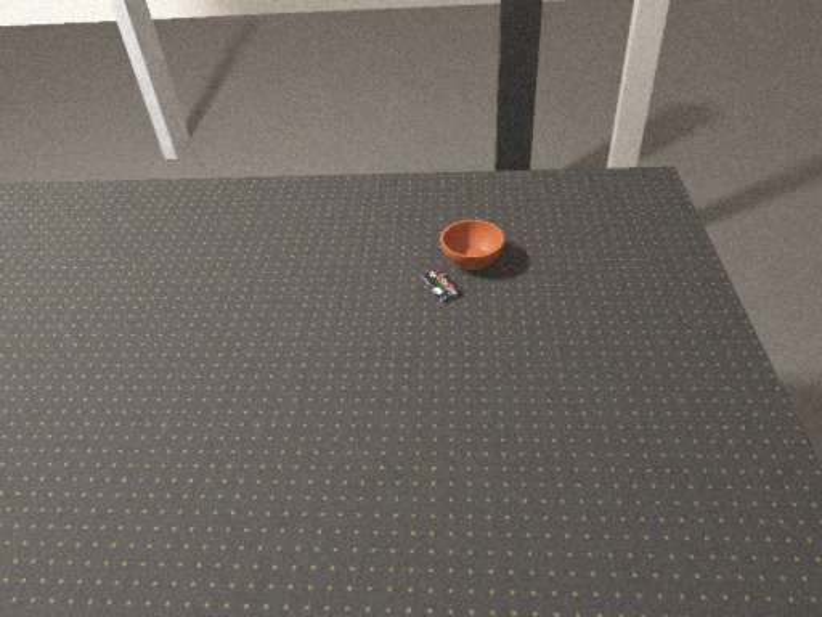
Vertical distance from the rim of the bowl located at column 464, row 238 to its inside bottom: 4 cm
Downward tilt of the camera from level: 42 degrees
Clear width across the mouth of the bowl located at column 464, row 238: 10 cm
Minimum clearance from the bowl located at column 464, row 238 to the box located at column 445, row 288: 2 cm
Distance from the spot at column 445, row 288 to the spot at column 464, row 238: 13 cm
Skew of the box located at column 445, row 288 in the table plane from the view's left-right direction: 62 degrees
